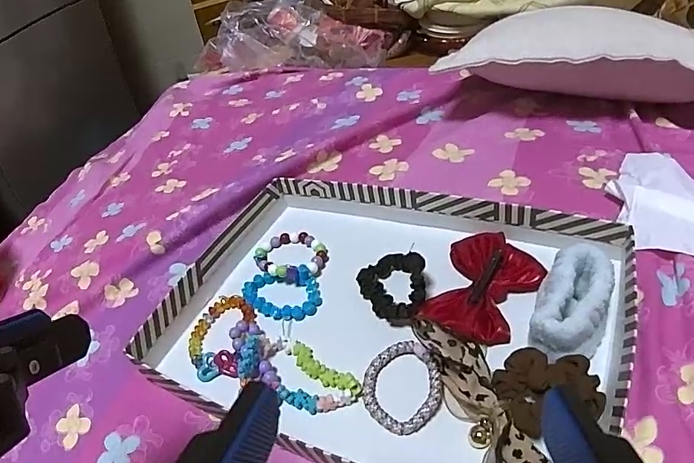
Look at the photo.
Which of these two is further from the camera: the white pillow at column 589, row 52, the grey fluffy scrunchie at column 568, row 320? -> The white pillow.
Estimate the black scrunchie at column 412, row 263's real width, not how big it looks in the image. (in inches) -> 2.0 in.
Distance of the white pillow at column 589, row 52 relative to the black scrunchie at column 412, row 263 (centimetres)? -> 32.2 cm.
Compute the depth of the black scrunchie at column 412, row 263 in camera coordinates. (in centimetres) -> 36.1 cm.
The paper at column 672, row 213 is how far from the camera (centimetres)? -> 34.5 cm.
